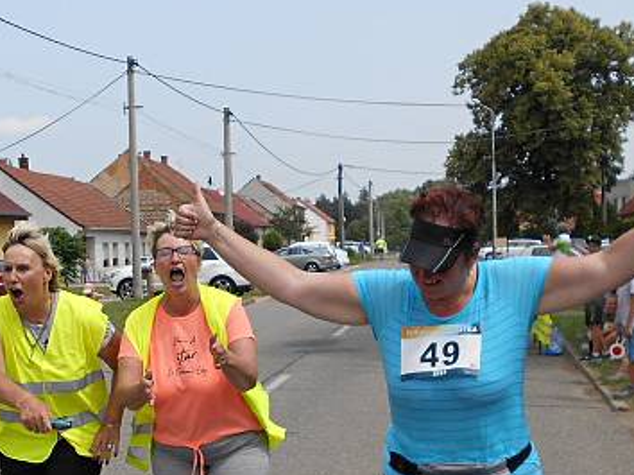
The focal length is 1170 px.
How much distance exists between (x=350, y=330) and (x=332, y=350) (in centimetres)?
453

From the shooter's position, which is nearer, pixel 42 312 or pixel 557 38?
pixel 42 312

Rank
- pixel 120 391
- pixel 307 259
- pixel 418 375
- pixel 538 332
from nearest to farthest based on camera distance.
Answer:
pixel 418 375 < pixel 120 391 < pixel 538 332 < pixel 307 259

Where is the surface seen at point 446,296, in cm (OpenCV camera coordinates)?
(39, 18, 365)

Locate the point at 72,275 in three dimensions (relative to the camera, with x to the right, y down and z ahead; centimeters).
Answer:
(-883, 135, 4177)

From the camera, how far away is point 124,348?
14.9ft

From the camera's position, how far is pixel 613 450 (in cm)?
1071

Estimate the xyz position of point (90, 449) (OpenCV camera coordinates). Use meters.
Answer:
(-0.91, 0.85, 4.64)

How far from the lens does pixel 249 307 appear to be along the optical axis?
34.0 meters

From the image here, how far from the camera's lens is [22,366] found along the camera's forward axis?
4.65 m

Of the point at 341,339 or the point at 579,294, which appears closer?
the point at 579,294

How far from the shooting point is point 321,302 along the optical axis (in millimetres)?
3897

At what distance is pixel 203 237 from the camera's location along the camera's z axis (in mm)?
3987

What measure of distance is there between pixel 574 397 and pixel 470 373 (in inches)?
452

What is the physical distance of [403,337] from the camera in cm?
372

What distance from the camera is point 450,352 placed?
3.62 meters

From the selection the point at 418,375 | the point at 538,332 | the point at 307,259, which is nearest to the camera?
the point at 418,375

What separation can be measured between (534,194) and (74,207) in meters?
22.8

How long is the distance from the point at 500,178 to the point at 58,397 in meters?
55.0

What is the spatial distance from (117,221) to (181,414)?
196ft

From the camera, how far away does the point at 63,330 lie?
472 cm

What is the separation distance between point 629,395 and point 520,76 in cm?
4370

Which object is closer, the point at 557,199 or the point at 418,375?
the point at 418,375
